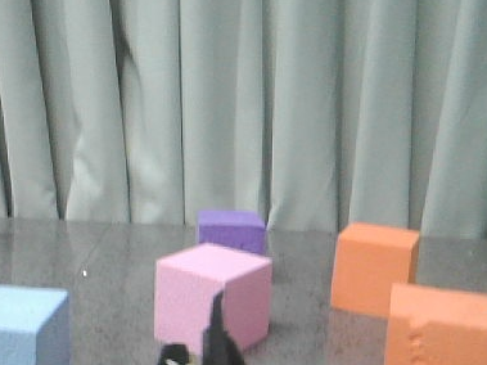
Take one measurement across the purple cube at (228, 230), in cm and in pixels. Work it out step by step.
True size: about 6.1 cm
Opposite edges: (197, 227), (265, 234)
Size in pixels = sqrt((265 - 197)^2 + (234 - 227)^2) = 68 px
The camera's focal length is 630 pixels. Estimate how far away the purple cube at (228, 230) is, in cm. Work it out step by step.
Depth = focal length * true size / size in pixels = 630 * 6.1 / 68 = 56.5 cm
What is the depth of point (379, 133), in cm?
75.0
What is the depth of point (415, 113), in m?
0.762
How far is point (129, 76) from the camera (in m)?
0.766
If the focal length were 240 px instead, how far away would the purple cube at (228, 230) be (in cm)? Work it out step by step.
Depth = focal length * true size / size in pixels = 240 * 6.1 / 68 = 21.5 cm
